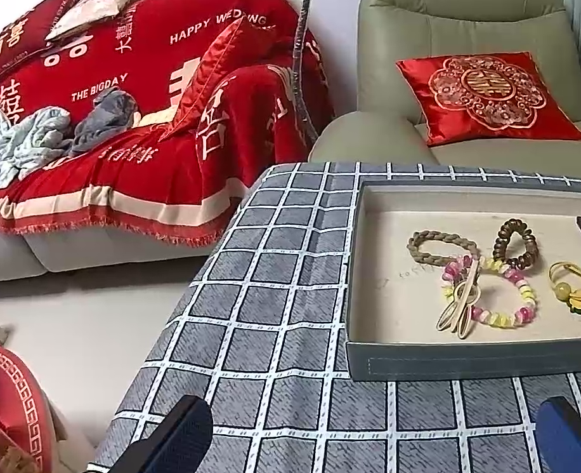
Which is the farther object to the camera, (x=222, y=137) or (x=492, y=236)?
(x=222, y=137)

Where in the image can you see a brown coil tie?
[516,240]

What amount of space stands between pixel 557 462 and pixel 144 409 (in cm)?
23.4

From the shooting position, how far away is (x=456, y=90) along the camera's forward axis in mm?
871

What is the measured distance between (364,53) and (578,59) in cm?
75.4

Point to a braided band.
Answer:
(443,246)

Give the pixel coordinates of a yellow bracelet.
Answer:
[576, 287]

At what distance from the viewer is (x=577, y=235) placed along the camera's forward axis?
1.002 ft

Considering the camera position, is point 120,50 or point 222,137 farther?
point 120,50

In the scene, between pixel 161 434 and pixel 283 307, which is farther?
pixel 283 307

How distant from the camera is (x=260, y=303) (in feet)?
0.98

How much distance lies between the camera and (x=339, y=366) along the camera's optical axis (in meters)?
0.24

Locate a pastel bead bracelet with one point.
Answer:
[497,297]

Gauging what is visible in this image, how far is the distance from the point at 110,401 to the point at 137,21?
139.7 centimetres

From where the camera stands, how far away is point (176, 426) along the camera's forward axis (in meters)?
0.09

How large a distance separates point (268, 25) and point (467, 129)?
0.91 meters

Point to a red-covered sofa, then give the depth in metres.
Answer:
(132,175), 1.001 metres

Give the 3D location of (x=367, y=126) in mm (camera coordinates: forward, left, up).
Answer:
(820, -159, 243)

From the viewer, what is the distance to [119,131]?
50.85 inches

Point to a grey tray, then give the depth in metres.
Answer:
(535, 357), 0.184 metres

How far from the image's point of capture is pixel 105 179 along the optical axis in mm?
1015

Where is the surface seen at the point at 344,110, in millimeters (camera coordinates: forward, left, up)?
(1669, -221, 563)

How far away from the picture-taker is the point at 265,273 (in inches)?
12.85
